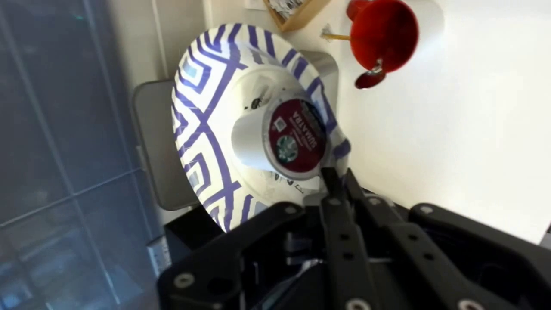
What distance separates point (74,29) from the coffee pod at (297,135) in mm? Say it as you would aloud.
Four hundred fifty-four millimetres
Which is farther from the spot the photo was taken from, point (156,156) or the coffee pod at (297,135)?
Point (156,156)
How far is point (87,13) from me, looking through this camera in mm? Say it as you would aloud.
Four hundred sixty-eight millimetres
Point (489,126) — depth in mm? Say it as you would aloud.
Four hundred forty millimetres
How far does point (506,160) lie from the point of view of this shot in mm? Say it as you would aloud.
Four hundred forty-two millimetres
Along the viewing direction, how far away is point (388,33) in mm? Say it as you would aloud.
Four hundred eleven millimetres
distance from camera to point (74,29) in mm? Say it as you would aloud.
Four hundred sixty-three millimetres
